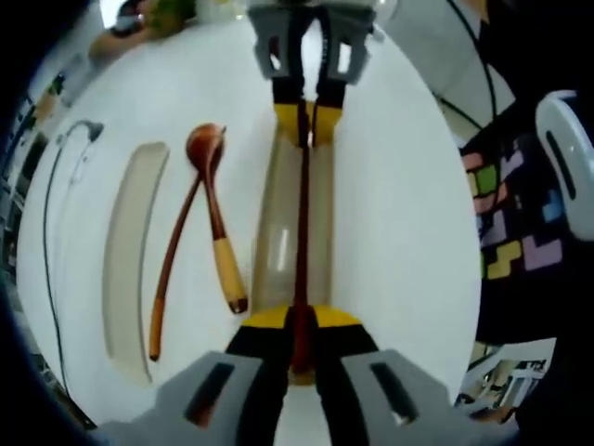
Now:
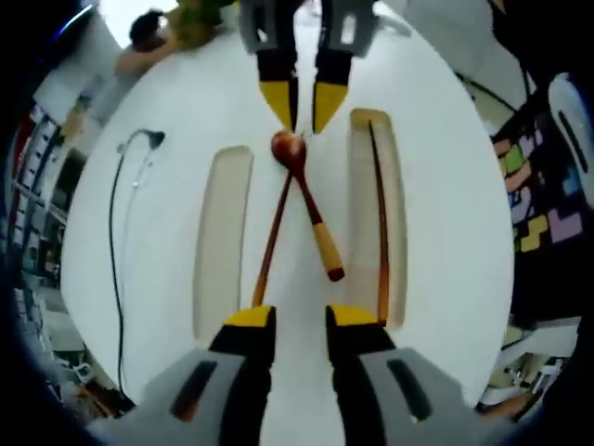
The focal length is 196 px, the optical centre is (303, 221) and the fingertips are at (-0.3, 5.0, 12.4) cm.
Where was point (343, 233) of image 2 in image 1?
[251, 249]
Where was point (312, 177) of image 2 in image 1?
[223, 179]
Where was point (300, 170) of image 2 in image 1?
[210, 172]
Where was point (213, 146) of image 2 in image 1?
[136, 141]
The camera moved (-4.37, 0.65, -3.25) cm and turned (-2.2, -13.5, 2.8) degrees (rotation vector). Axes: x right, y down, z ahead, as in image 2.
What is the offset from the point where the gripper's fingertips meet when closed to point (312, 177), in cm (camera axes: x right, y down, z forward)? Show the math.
Match in image 1: (223, 179)
Lens distortion: too large to triangulate
Depth ≈ 20.5 cm
Right of the camera = (x − centre x) × depth / focal length = (312 − 303) × 20.5 / 196 = 0.9 cm
Down from the camera = (y − centre y) × depth / focal length = (177 − 221) × 20.5 / 196 = -4.6 cm
From the fingertips = (right, down, depth) − fingertips = (0.9, -4.6, 20.5) − (-0.3, 5.0, 12.4) = (1.2, -9.6, 8.1) cm
Would closing now pinch that exact spot? no
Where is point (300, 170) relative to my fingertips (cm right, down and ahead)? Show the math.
Match in image 1: (210, 172)
Lens distortion: too large to triangulate
Depth ≈ 20.2 cm
Right of the camera = (x − centre x) × depth / focal length = (300 − 303) × 20.2 / 196 = -0.3 cm
Down from the camera = (y − centre y) × depth / focal length = (170 − 221) × 20.2 / 196 = -5.3 cm
From the fingertips = (right, down, depth) − fingertips = (-0.3, -5.3, 20.2) − (-0.3, 5.0, 12.4) = (0.0, -10.3, 7.8) cm
Would closing now pinch that exact spot? no
